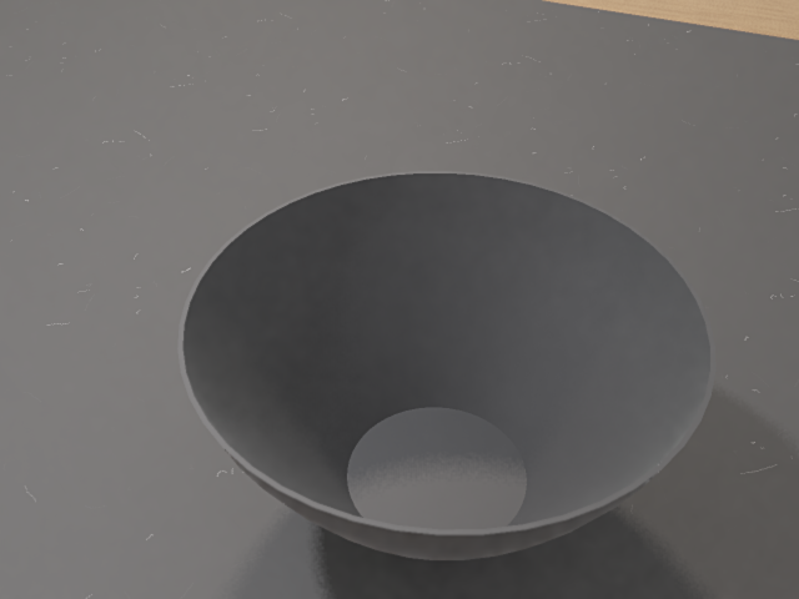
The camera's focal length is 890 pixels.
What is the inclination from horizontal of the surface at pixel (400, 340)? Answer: approx. 55°
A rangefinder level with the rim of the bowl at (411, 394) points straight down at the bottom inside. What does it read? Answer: approx. 0.070m
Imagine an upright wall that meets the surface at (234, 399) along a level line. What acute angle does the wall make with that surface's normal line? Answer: approx. 61°
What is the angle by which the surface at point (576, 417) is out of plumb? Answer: approx. 35°
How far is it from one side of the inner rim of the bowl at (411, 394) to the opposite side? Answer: approx. 0.142m
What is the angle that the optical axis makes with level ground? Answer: approx. 40°
